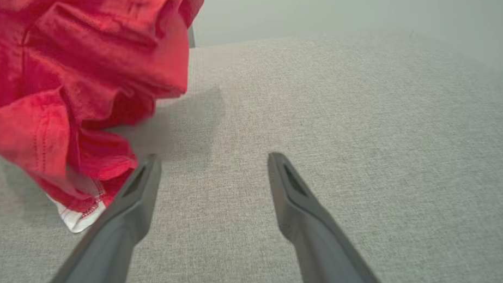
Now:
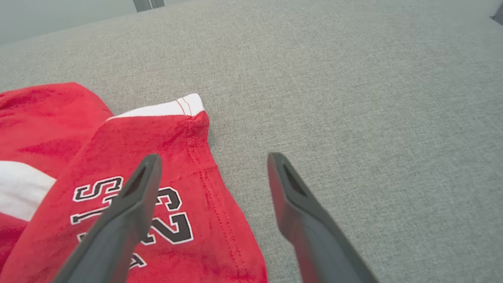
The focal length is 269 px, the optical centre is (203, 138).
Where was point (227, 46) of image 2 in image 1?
[260, 76]
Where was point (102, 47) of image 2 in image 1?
hidden
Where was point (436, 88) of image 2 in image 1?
[455, 120]
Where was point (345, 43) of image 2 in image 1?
[368, 80]
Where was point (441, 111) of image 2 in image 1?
[461, 139]
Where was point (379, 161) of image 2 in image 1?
[406, 175]
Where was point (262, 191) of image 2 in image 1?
hidden
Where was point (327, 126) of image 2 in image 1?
[355, 144]
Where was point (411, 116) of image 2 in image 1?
[433, 141]
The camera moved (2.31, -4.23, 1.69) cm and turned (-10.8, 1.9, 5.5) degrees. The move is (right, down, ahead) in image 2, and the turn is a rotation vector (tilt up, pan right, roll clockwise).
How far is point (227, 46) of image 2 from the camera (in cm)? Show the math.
In image 1: (260, 76)
Lens distortion: small
Corrected for the turn = (260, 76) rotated by (10.8, -1.9, -5.5) degrees = (245, 15)
Disparity in y = 15 - 46 = -31 px
Pixels from centre = 15 - 138 = -123 px
Depth = (focal length × move down - pixels from centre × move ahead) / disparity = (269 × (-4.23) - (-123) × 1.69) / (-31) = (-1137.87 - (-207.87)) / (-31) = -930 / (-31) = 30.0 cm
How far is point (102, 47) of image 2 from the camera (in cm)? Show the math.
In image 1: hidden, so can't triangulate
Depth by eye ≈ 34.6 cm
